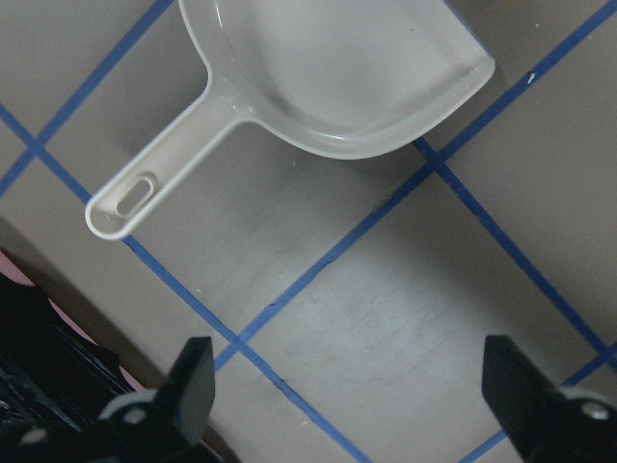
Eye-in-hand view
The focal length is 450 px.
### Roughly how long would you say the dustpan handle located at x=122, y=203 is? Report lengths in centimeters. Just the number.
12.8

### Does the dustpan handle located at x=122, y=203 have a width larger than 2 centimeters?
yep

